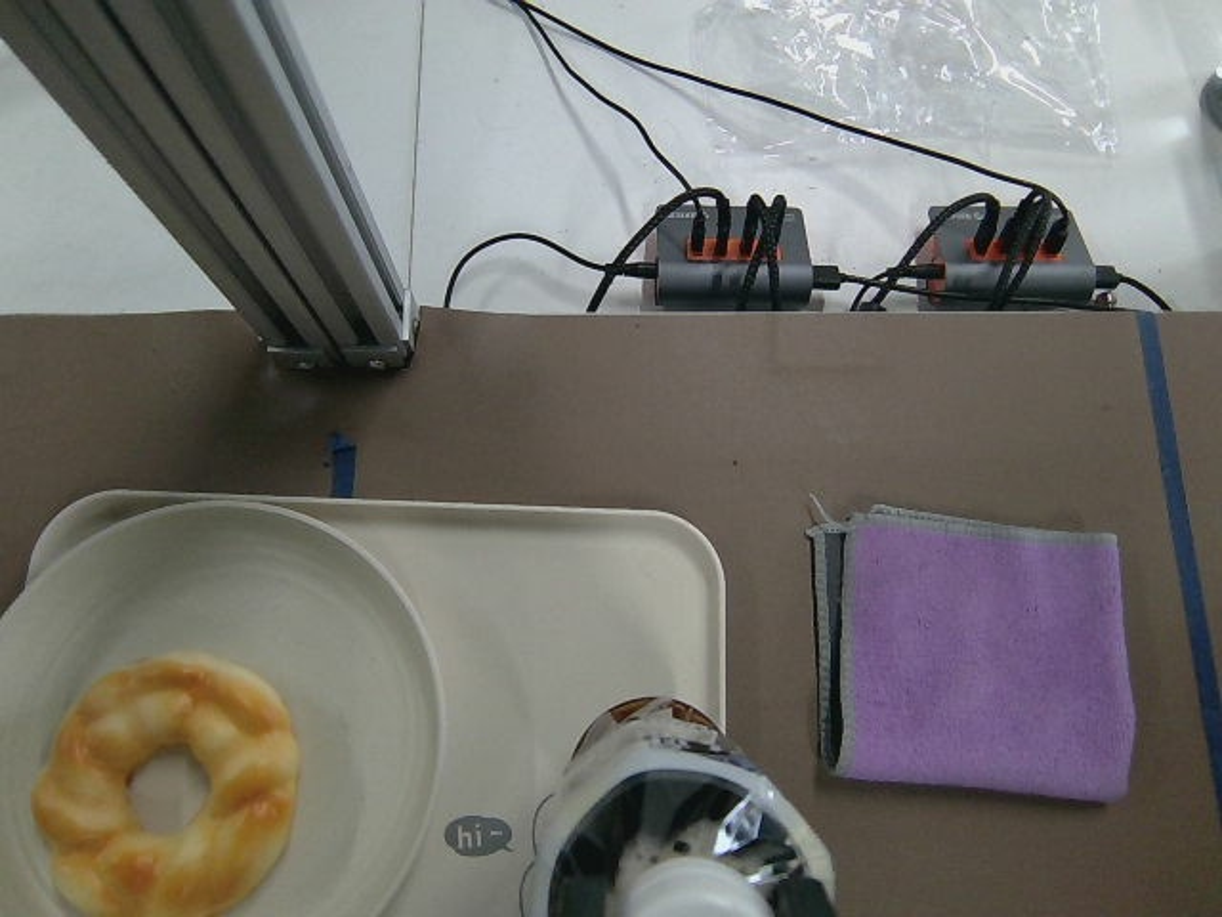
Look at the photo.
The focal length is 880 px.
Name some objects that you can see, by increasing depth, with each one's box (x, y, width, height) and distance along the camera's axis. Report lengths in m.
ring-shaped bread: [32, 653, 268, 264]; 0.338 m
purple cloth: [829, 508, 305, 294]; 0.389 m
white round plate: [0, 502, 443, 415]; 0.390 m
beige tray: [29, 491, 697, 426]; 0.398 m
clear plastic bag: [697, 0, 420, 153]; 0.611 m

